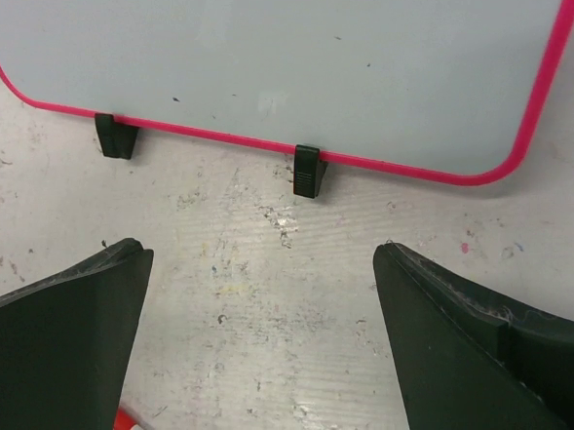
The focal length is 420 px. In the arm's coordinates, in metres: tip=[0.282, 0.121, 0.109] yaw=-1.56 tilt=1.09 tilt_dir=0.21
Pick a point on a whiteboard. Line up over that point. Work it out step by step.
Whiteboard: pixel (367, 61)
Going straight down, the gripper lands at: (327, 257)
Offset right in the image ~ 0.036 m
Offset up in the image ~ 0.083 m
Image right, in the arm's axes = (cos(yaw), sin(yaw)) = (cos(-1.56), sin(-1.56)) = (0.011, -1.000)
Image up, in the arm's axes = (-sin(yaw), cos(yaw)) = (1.000, 0.011)
Move = offset right * image right + offset up * image up = 0.036 * (0.011, -1.000) + 0.083 * (1.000, 0.011) = (0.083, -0.035) m
Goal = tip + move = (0.282, 0.121) + (0.083, -0.035) = (0.365, 0.086) m
Distance to move = sqrt(0.083**2 + (-0.035)**2) = 0.090 m
Lined up to begin with (within 0.02 m)? 0.090 >= 0.02, so no
